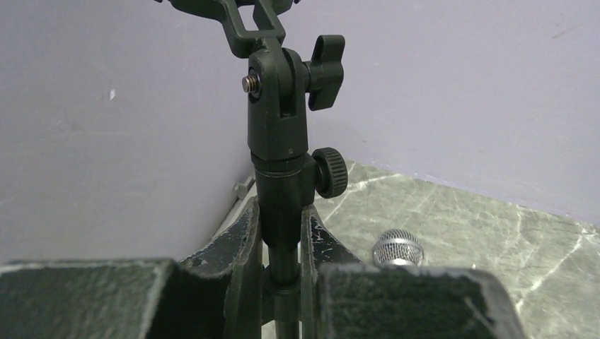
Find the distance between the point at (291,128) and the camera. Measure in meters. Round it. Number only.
0.11
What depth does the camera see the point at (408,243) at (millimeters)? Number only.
303
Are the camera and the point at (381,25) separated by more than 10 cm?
yes
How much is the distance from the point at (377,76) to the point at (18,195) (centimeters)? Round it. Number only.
35
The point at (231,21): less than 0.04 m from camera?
no
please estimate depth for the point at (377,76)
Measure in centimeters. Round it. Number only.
38
